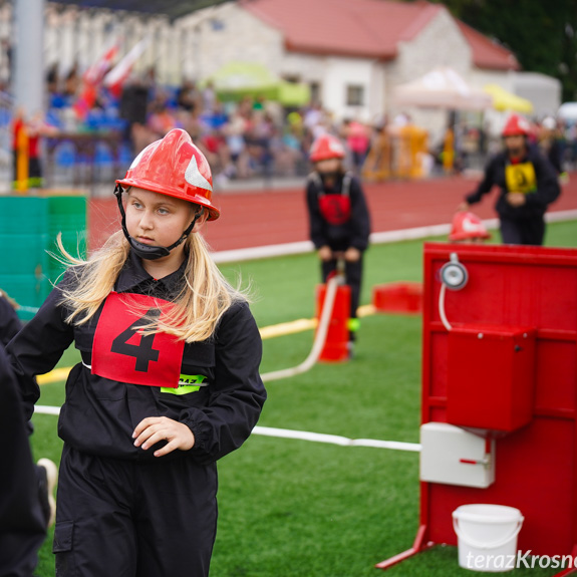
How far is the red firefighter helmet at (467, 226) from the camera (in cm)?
938.3
